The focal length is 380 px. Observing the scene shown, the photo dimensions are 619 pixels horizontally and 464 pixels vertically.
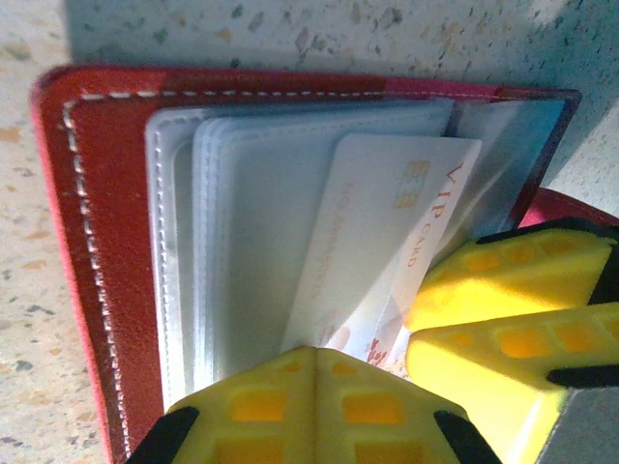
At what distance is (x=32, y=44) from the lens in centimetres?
4.2

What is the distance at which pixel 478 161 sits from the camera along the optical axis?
106 millimetres

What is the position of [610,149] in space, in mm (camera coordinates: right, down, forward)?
(170, -46, 210)

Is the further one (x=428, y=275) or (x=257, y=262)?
(x=428, y=275)

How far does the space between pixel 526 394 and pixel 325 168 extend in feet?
0.22

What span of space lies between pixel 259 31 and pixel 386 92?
0.03 metres

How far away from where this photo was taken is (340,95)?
0.07 m

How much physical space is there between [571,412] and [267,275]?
0.232 feet

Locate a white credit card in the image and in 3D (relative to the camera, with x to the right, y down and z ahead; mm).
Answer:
(368, 232), at (13, 0, 85)

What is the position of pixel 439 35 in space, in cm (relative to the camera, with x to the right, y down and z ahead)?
(2.8, -4.3, 8.1)

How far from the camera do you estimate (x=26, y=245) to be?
0.05 m

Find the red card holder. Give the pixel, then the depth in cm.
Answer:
[106,251], 5.7 cm

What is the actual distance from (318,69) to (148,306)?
5.2 centimetres

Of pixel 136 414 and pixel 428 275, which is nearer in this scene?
pixel 136 414

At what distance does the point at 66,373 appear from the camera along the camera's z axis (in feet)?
0.22

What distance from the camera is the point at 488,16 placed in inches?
3.48

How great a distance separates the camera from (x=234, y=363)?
7.7 centimetres

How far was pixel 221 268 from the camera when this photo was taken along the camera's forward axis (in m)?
0.06

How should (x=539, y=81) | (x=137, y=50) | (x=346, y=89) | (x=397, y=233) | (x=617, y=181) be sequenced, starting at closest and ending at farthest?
(x=137, y=50)
(x=346, y=89)
(x=397, y=233)
(x=539, y=81)
(x=617, y=181)
